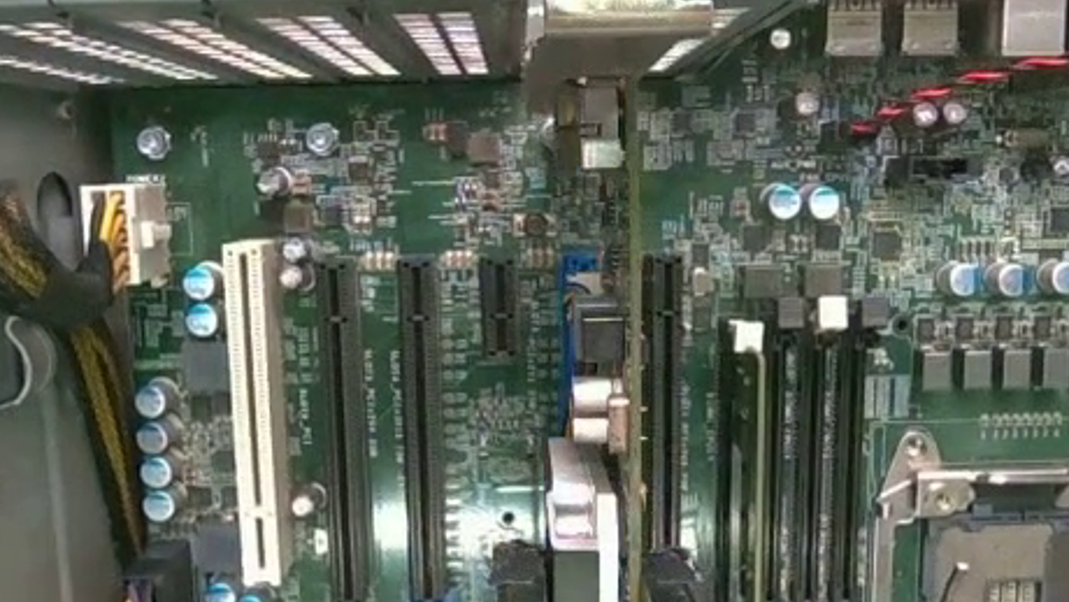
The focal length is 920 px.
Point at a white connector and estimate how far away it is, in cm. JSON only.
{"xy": [252, 263], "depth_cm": 22.0}
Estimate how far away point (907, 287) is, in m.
0.236
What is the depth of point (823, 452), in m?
0.239
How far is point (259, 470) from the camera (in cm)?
22.8
